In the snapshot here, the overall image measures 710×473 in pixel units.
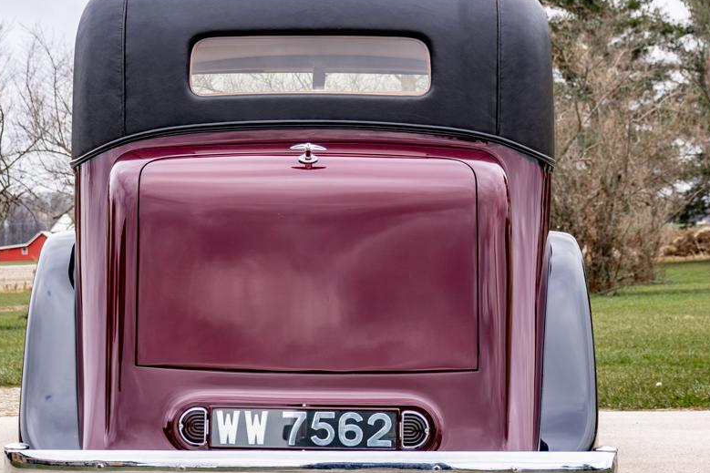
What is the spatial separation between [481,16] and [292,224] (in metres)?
1.19

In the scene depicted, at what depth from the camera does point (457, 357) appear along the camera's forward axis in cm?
381

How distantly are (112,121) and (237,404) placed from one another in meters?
1.18

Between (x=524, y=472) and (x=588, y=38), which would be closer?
(x=524, y=472)

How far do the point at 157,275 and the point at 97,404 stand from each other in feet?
1.53

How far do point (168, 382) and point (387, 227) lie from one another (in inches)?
33.8

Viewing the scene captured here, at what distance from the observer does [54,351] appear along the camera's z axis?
13.2 ft

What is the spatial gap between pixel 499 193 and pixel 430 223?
0.88 feet

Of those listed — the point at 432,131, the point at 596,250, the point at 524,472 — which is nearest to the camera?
the point at 524,472

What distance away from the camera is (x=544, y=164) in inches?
171

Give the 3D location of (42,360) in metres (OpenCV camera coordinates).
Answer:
(-1.07, 0.42, 4.03)

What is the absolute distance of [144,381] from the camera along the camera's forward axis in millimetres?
3805

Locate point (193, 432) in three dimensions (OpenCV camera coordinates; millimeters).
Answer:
(-515, 625, 3785)

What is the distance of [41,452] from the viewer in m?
3.65

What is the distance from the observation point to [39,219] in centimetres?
2305

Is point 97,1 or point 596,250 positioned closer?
point 97,1

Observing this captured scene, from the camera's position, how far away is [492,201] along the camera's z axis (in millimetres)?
3861

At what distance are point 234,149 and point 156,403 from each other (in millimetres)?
917

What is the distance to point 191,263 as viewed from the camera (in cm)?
379

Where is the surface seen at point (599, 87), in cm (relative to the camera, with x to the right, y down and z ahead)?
(563, -345, 2768)

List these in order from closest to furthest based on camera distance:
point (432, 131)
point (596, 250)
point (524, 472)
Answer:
point (524, 472) < point (432, 131) < point (596, 250)

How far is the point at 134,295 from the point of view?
150 inches

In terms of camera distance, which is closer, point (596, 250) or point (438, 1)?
point (438, 1)
